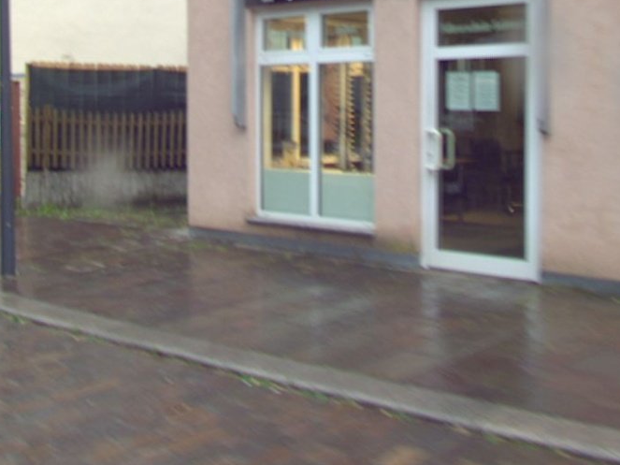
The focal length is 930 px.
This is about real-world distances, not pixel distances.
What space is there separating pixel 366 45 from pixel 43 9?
35.9 ft

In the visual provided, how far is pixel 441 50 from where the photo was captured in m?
7.89

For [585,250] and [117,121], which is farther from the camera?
[117,121]

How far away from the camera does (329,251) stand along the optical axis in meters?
8.65

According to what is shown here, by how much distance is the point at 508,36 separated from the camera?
294 inches

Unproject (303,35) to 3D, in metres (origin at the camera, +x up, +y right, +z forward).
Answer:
(2.22, -0.08, 10.69)

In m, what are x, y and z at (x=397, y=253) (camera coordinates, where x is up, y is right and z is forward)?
(-0.16, 0.73, 8.26)

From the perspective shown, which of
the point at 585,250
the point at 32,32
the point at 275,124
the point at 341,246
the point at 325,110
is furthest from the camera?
the point at 32,32

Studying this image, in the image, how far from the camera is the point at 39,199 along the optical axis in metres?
12.6

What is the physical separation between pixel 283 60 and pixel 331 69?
615 mm

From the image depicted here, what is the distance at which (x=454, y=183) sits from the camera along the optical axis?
26.5ft

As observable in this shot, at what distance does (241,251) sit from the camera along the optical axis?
9.29 metres

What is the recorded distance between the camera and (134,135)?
13.2 m

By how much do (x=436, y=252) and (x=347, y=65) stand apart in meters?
2.19

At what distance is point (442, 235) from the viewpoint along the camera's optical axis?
8.09m

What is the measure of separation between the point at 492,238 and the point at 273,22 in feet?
9.63

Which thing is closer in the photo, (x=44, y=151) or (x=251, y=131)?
(x=251, y=131)

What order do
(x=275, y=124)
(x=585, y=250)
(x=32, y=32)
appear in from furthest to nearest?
(x=32, y=32) > (x=275, y=124) > (x=585, y=250)

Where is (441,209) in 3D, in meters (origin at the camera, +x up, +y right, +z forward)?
(0.20, 1.08, 8.05)

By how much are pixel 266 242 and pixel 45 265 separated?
4.81m

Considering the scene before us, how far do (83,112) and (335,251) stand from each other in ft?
18.6

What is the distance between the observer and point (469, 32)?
7796mm

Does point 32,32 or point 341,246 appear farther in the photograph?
point 32,32
